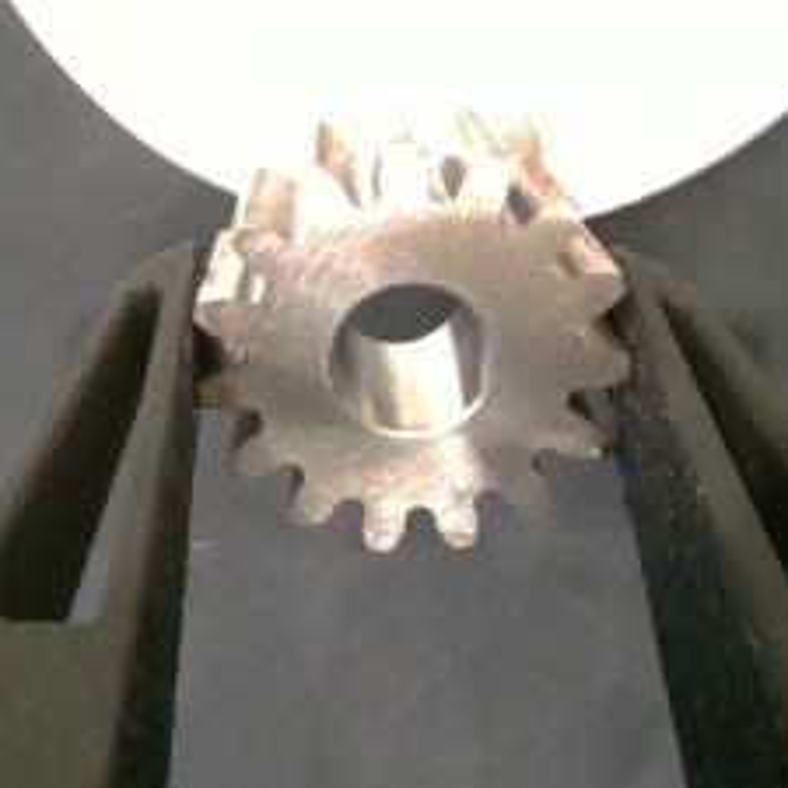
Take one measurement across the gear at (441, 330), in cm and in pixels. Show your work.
Physical size ≈ 3.6 cm
Endpoints: (218, 350), (601, 317)
Size in pixels = √((601 - 218)² + (350 - 317)²) = 384 px
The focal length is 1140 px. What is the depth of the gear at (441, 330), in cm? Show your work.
Depth = focal length · physical size / size in pixels = 1140 · 3.6 / 384 = 10.7 cm
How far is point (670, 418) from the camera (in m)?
0.10
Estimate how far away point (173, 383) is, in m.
0.10
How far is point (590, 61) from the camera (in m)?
0.16
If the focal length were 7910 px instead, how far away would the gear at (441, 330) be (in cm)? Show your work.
Depth = focal length · physical size / size in pixels = 7910 · 3.6 / 384 = 74.2 cm
